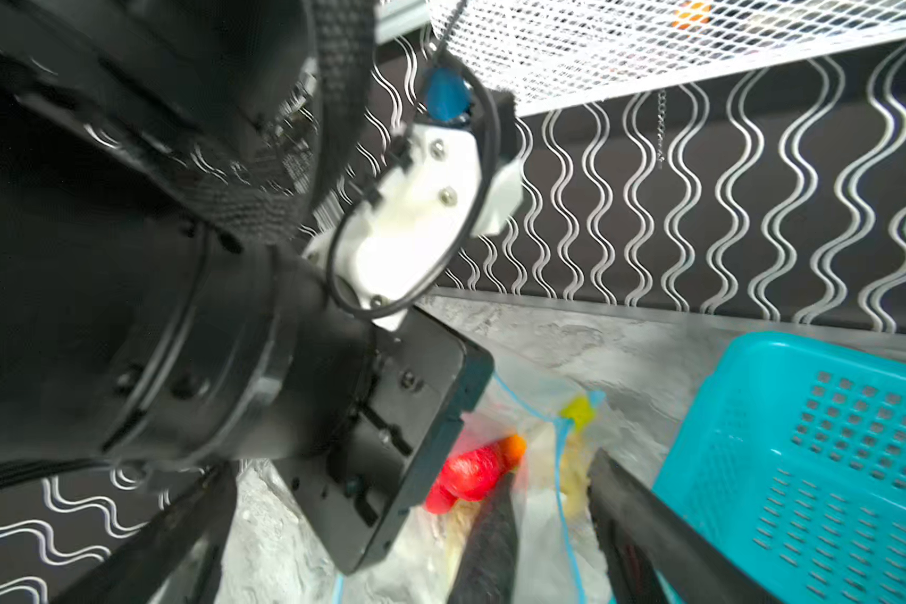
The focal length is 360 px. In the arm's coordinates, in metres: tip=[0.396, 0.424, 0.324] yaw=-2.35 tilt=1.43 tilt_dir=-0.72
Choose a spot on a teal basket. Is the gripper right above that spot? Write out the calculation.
Teal basket: at (802, 472)
Going straight down, the gripper lands at: (410, 478)
Error right in the picture ≈ 0.229 m
Error up in the picture ≈ 0.101 m
Picture right, in the arm's axes = (cos(yaw), sin(yaw)) = (cos(-2.35), sin(-2.35)) = (-0.703, -0.711)
Picture up, in the arm's axes = (-sin(yaw), cos(yaw)) = (0.711, -0.703)
Move = error right * picture right + error up * picture up = 0.229 * (-0.703, -0.711) + 0.101 * (0.711, -0.703) = (-0.089, -0.234) m
New position = tip + move = (0.396, 0.424) + (-0.089, -0.234) = (0.307, 0.190) m
Length of the move = sqrt((-0.089)^2 + (-0.234)^2) = 0.250 m
Lined up (within 0.02 m)? 0.250 >= 0.02, so no
